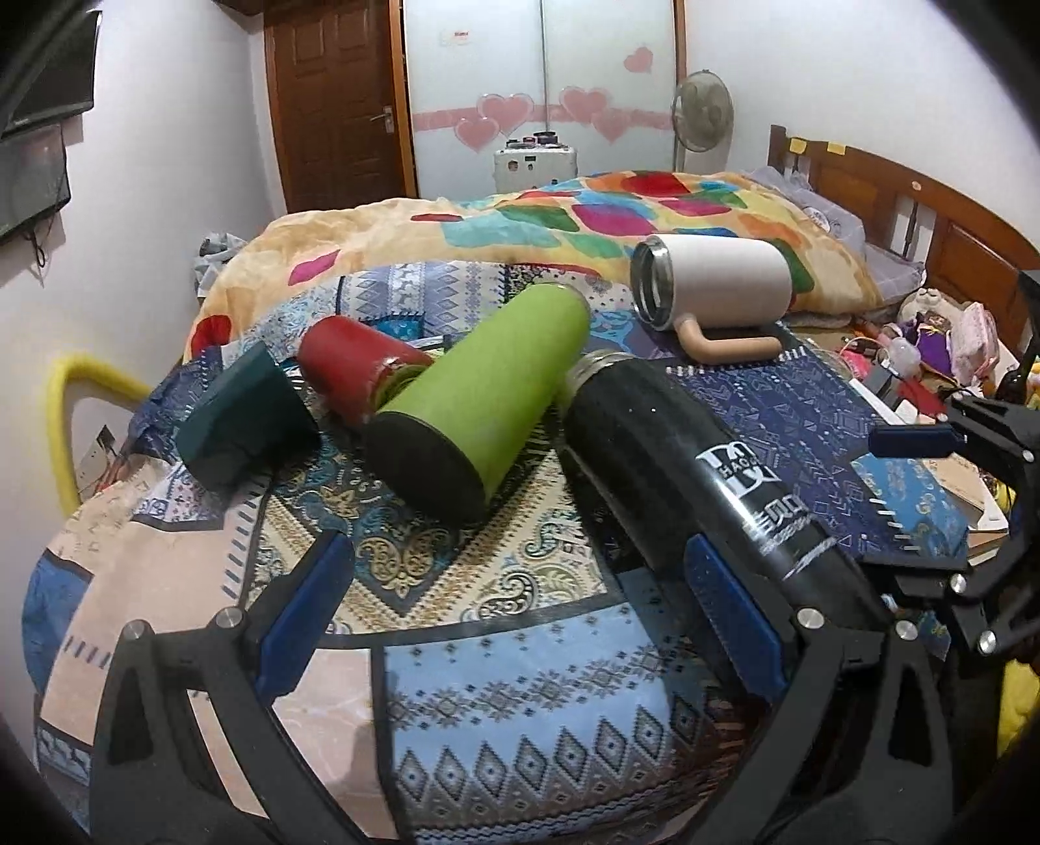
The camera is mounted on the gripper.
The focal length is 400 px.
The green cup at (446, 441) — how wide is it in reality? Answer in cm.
Roughly 5.9 centimetres.
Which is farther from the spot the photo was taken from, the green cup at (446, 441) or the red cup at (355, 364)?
Probably the red cup.
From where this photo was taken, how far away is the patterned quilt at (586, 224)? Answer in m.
The camera is 0.692 metres from the patterned quilt at (586, 224).
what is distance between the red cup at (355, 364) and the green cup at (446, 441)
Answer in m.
About 0.096 metres.
